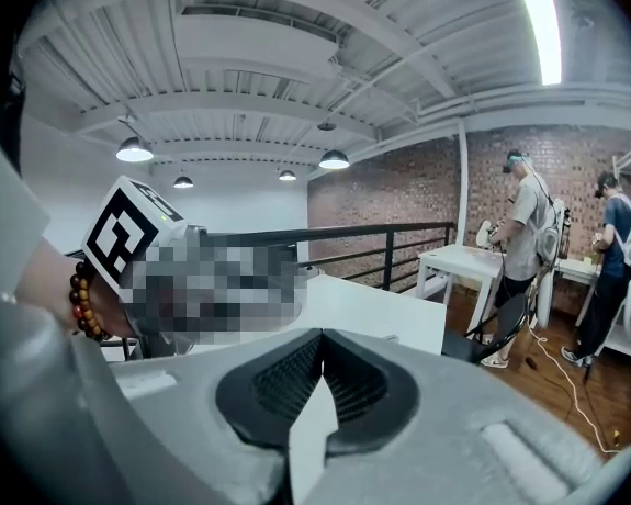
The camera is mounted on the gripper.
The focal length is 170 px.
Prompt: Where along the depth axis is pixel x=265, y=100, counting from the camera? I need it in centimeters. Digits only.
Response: 201.6

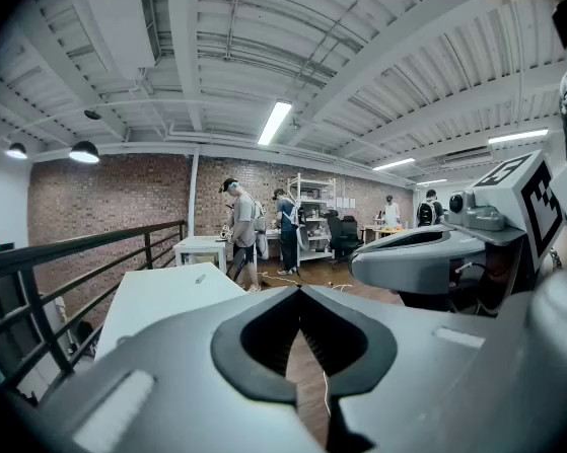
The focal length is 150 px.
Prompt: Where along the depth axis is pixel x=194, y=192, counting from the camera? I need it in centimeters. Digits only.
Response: 292.9

